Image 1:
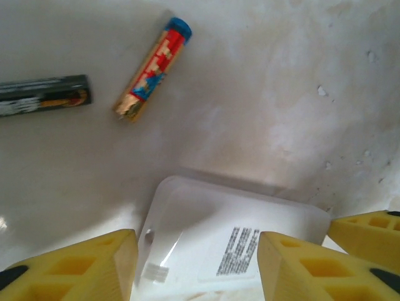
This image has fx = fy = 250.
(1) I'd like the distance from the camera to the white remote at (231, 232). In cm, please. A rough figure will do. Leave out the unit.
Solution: 12
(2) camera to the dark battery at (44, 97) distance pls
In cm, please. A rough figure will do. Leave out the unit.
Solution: 8
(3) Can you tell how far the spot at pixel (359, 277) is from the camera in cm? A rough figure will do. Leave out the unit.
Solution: 6
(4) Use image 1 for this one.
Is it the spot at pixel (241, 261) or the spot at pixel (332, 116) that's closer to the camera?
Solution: spot at pixel (241, 261)
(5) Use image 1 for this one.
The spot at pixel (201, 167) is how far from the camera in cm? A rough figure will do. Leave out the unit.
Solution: 12
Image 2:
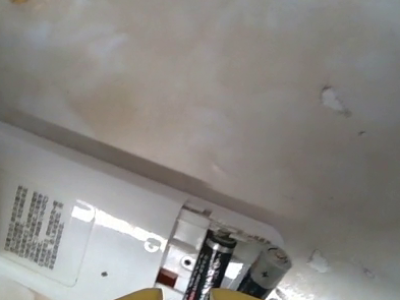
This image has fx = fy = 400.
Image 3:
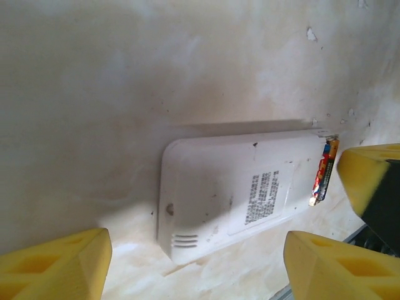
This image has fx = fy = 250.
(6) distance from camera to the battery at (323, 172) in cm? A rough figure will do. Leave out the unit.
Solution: 15
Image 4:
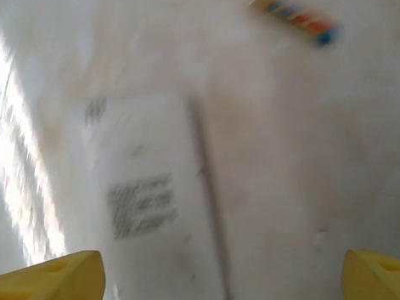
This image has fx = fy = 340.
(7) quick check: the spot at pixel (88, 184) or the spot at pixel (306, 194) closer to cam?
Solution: spot at pixel (88, 184)
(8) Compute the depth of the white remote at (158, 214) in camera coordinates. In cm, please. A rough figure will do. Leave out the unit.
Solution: 14
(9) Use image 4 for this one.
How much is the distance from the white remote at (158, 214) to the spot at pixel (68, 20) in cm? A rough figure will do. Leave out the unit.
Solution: 10
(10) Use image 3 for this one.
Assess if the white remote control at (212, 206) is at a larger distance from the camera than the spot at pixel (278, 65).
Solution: No.
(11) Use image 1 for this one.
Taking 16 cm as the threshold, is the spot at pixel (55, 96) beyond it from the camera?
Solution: No.
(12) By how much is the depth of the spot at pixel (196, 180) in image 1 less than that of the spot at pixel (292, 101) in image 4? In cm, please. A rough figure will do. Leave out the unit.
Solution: 4
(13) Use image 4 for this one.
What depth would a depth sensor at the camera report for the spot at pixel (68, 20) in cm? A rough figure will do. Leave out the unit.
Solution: 15
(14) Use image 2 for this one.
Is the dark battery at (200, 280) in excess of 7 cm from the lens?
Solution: Yes.
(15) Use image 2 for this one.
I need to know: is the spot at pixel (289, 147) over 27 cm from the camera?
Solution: No.
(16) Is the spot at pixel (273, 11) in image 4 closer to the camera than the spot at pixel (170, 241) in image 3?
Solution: No.
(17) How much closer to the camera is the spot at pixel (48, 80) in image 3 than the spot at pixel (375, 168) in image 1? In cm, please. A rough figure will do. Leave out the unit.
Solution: 13
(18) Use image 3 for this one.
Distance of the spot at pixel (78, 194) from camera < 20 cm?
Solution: Yes.
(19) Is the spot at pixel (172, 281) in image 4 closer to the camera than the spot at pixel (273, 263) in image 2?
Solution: No.
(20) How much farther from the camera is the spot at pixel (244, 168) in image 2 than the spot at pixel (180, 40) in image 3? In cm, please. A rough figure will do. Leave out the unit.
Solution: 5
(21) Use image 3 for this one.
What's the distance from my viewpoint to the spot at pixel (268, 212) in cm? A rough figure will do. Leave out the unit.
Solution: 13
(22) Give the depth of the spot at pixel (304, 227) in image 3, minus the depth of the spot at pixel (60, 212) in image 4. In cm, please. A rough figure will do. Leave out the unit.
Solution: 4
